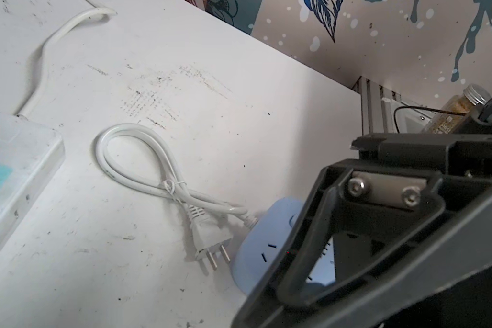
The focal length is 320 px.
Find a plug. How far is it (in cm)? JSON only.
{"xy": [211, 233], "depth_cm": 27.7}
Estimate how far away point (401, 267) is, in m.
0.08
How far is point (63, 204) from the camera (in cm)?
25.5
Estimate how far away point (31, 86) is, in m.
0.30
